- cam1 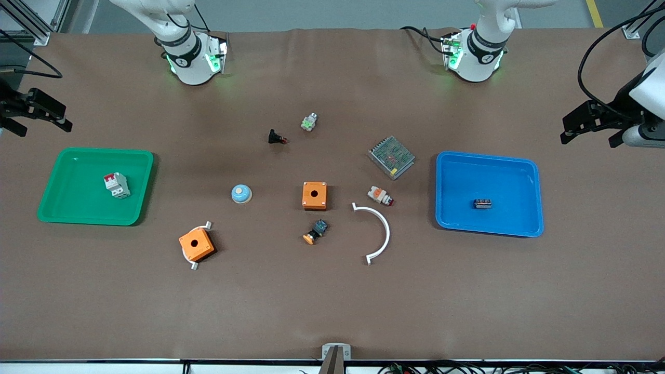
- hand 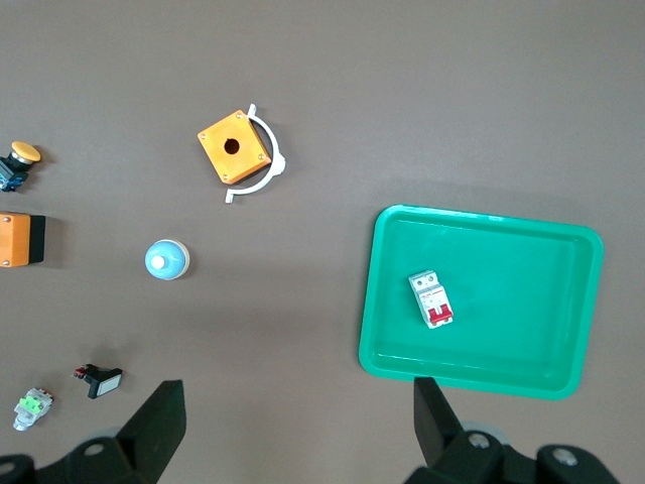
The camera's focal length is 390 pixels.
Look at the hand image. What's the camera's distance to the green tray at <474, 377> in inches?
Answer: 23.2 inches
